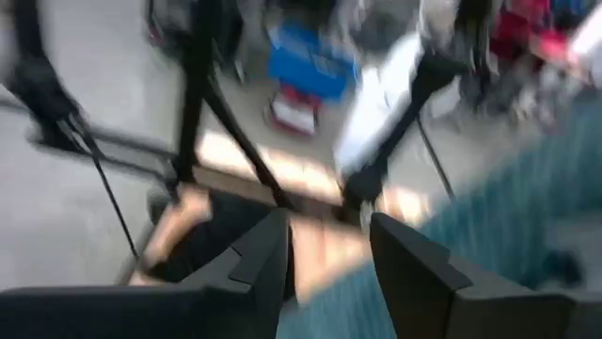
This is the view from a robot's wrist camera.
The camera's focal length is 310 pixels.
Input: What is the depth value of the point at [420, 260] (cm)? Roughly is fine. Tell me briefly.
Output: Close to 7 cm.
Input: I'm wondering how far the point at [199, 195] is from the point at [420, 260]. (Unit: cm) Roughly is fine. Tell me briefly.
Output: Best guess: 59 cm.
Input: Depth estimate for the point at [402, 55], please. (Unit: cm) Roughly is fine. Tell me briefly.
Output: Somewhere near 148 cm.
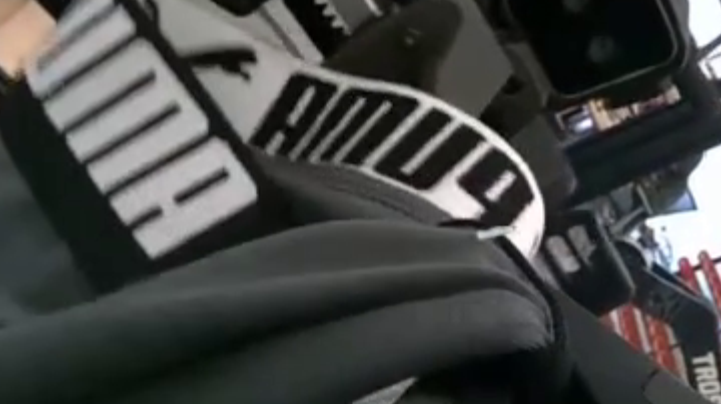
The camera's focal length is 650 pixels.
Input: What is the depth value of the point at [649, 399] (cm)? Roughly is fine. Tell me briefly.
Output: Close to 6 cm.
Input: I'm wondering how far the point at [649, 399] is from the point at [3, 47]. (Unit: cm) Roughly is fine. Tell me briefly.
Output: Best guess: 63 cm.
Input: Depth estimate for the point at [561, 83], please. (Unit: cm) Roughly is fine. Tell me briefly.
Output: Somewhere near 21 cm.
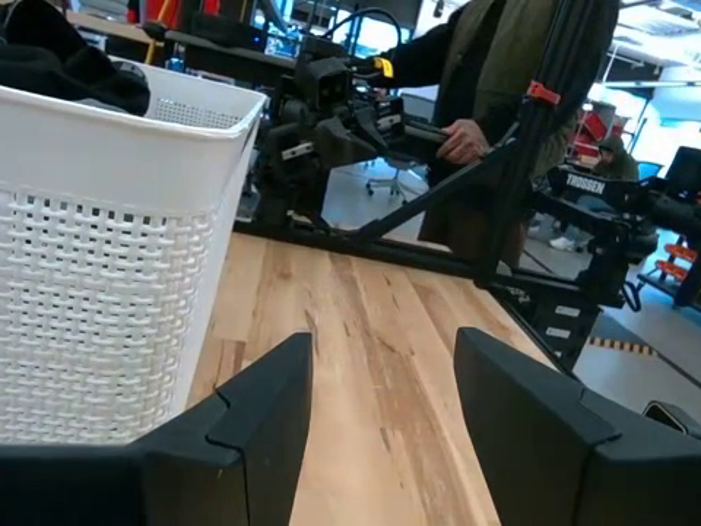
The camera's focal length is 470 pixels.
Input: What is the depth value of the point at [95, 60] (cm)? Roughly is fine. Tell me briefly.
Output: Close to 32 cm.
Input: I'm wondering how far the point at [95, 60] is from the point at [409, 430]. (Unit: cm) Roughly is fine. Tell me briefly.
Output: Best guess: 35 cm.
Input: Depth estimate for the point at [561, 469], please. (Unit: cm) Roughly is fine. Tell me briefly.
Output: Somewhere near 6 cm.
